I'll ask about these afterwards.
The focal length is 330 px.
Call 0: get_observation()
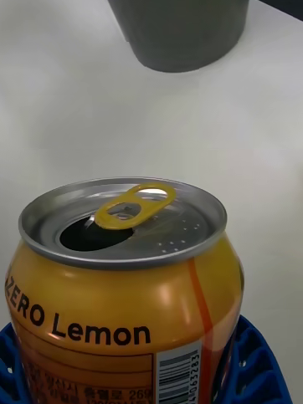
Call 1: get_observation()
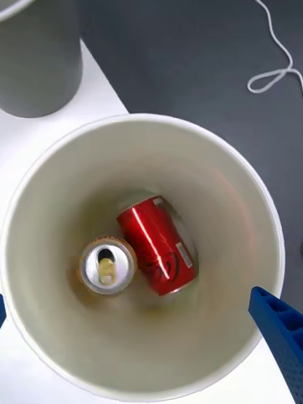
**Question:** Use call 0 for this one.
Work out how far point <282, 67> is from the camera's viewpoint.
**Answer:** roughly 0.397 metres

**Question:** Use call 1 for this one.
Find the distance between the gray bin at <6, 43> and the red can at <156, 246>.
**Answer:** roughly 0.272 metres

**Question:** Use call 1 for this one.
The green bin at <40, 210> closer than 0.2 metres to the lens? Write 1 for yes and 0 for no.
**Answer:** 0

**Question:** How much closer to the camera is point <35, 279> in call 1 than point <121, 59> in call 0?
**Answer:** 0.205 metres

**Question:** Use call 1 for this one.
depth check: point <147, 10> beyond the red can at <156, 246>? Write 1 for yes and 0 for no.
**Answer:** 1

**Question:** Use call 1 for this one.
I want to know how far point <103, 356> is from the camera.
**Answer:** roughly 0.270 metres

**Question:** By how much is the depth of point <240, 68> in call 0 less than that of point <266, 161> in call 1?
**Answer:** 0.876 metres

